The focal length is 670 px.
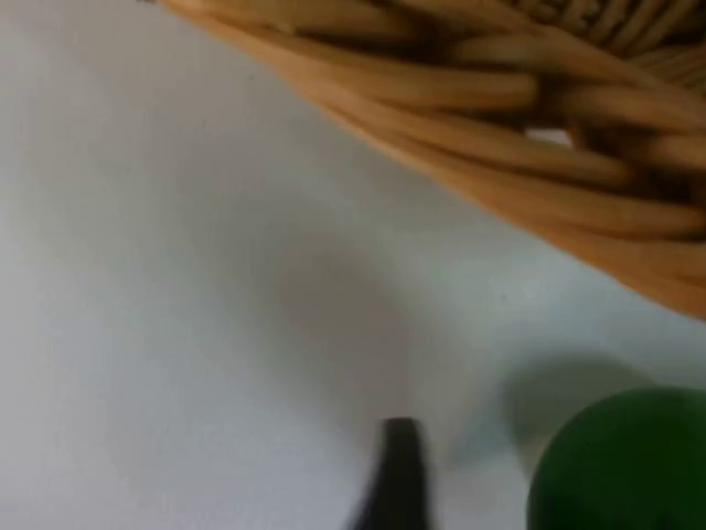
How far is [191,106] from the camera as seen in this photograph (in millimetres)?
123

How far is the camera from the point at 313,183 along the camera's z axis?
124 millimetres

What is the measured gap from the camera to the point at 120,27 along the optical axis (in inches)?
4.82

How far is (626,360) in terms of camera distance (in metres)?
0.125

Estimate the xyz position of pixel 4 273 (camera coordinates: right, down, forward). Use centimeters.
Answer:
(-6.5, -0.1, 12.6)

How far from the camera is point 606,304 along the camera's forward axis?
12.4 centimetres

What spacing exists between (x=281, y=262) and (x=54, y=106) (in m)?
0.050

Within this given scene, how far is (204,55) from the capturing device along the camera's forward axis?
0.122m

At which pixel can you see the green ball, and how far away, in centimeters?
(623, 464), 9.4 centimeters

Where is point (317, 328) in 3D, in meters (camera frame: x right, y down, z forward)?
(-0.007, 0.010, 0.126)

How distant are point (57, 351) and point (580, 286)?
0.097 metres

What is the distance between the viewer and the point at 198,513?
0.422 ft

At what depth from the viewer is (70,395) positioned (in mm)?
128

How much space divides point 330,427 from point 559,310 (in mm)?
48

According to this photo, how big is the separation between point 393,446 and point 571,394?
0.040 metres
